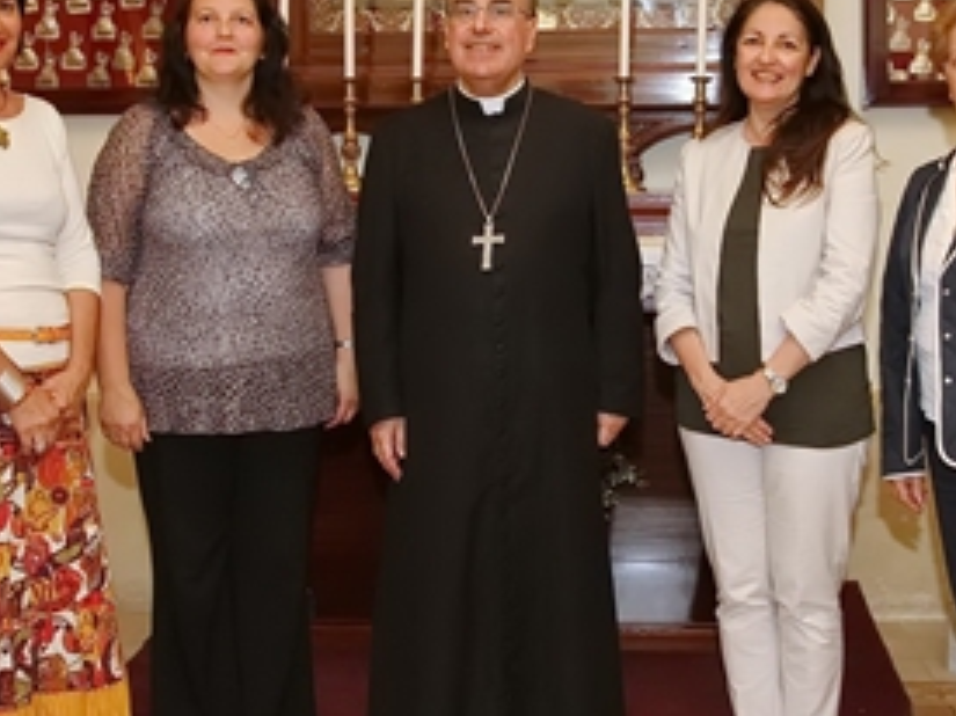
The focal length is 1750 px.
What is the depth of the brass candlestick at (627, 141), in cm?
426.2
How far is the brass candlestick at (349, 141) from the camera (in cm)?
426.2
